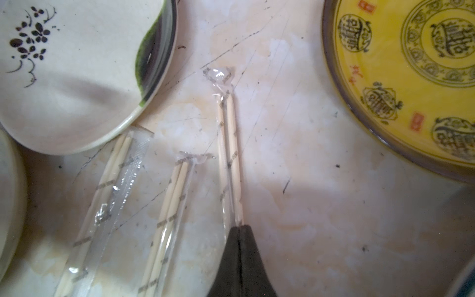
Cropping away the half of the image without the part of the yellow plate seen at (399, 47), which half would be kept, right or left?
=> right
In an unaltered print of this photo, which half, left or right, should you tell a friend to check for the part of the yellow plate seen at (399, 47)?
=> right
